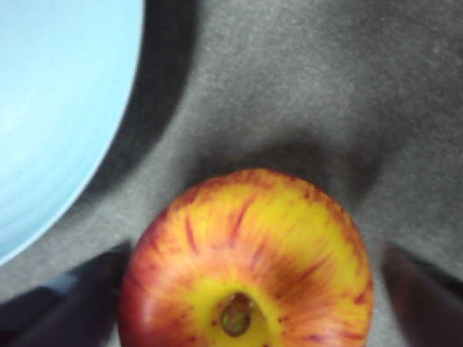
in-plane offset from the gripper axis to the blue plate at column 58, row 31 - 0.071 metres left, 0.070 metres up
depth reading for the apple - 0.090 metres
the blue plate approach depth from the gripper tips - 0.033 metres
